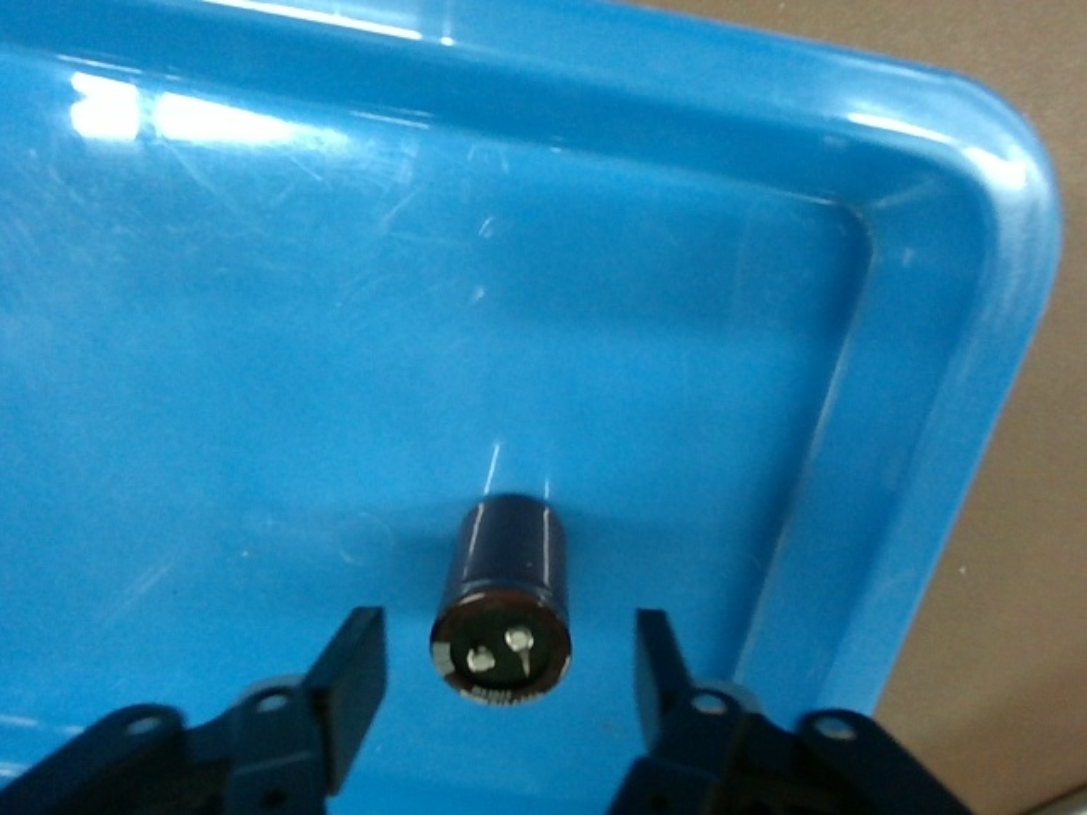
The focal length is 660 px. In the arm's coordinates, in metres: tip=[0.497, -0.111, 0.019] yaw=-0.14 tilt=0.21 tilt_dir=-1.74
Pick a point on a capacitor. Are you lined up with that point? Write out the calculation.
Capacitor: pixel (500, 635)
Where the gripper would land: (513, 602)
Gap right in the image: about 0.001 m
Gap up in the image: about 0.024 m, after correcting for the viewing angle (in raw pixels, the point is below the landing spot)
Image right, in the arm's axes = (cos(yaw), sin(yaw)) = (cos(-0.14), sin(-0.14)) = (0.990, -0.140)
Image up, in the arm's axes = (-sin(yaw), cos(yaw)) = (0.140, 0.990)
Move = gap right * image right + gap up * image up = 0.001 * (0.990, -0.140) + 0.024 * (0.140, 0.990) = (0.004, 0.024) m
Goal = tip + move = (0.497, -0.111) + (0.004, 0.024) = (0.501, -0.087) m
Distance to move = sqrt(0.004^2 + 0.024^2) = 0.024 m
Lined up (within 0.02 m)? 0.024 >= 0.02, so no
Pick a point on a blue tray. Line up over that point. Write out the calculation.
Blue tray: pixel (357, 267)
Where the gripper would land: (513, 602)
Gap right in the image: about -0.034 m
Gap up in the image: about 0.096 m
Image right, in the arm's axes = (cos(yaw), sin(yaw)) = (cos(-0.14), sin(-0.14)) = (0.990, -0.140)
Image up, in the arm's axes = (-sin(yaw), cos(yaw)) = (0.140, 0.990)
Move = gap right * image right + gap up * image up = -0.034 * (0.990, -0.140) + 0.096 * (0.140, 0.990) = (-0.020, 0.100) m
Goal = tip + move = (0.497, -0.111) + (-0.020, 0.100) = (0.477, -0.011) m
Distance to move = sqrt((-0.020)^2 + 0.100^2) = 0.102 m
Lined up before the move (within 0.02 m)? 0.102 >= 0.02, so no
